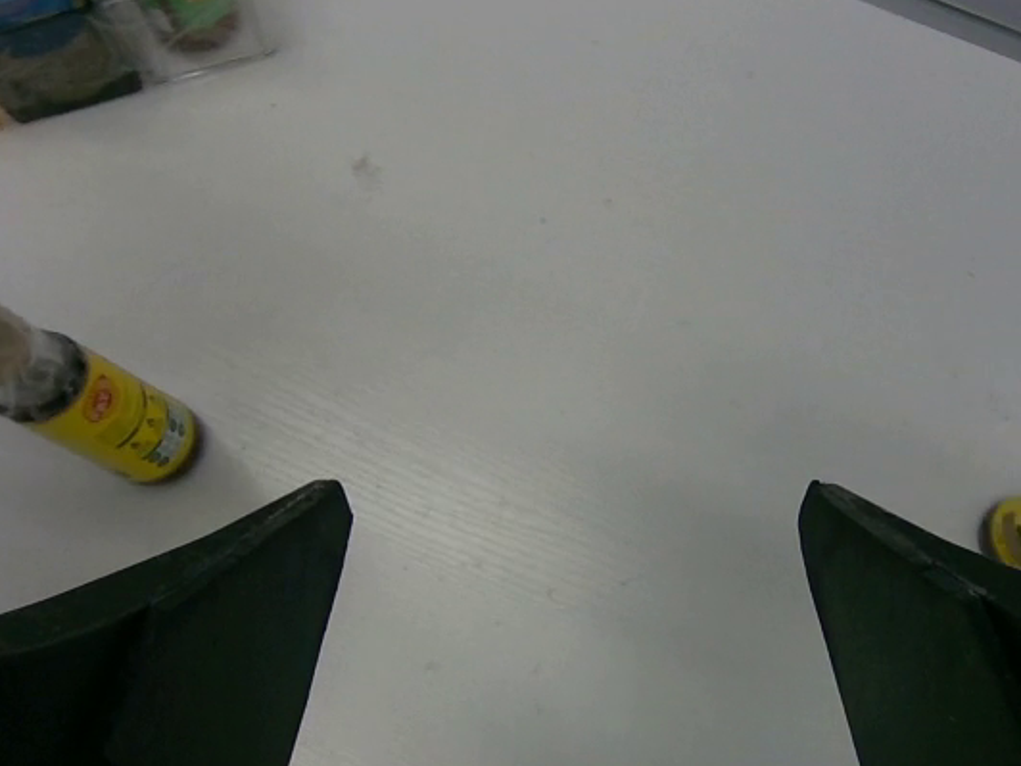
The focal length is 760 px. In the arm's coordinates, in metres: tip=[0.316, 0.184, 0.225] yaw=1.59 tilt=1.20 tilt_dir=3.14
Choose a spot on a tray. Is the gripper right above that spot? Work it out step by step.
Tray: at (202, 39)
Going straight down, the gripper lands at: (550, 593)
Gap right in the image ~ -0.200 m
Gap up in the image ~ 0.301 m
Image right, in the arm's axes = (cos(yaw), sin(yaw)) = (cos(1.59), sin(1.59)) = (-0.019, 1.000)
Image up, in the arm's axes = (-sin(yaw), cos(yaw)) = (-1.000, -0.019)
Move = gap right * image right + gap up * image up = -0.200 * (-0.019, 1.000) + 0.301 * (-1.000, -0.019) = (-0.297, -0.206) m
Target = tip + move = (0.316, 0.184) + (-0.297, -0.206) = (0.019, -0.022) m
Distance to move = sqrt((-0.297)**2 + (-0.206)**2) = 0.361 m
Lined up (within 0.02 m)? 0.361 >= 0.02, so no
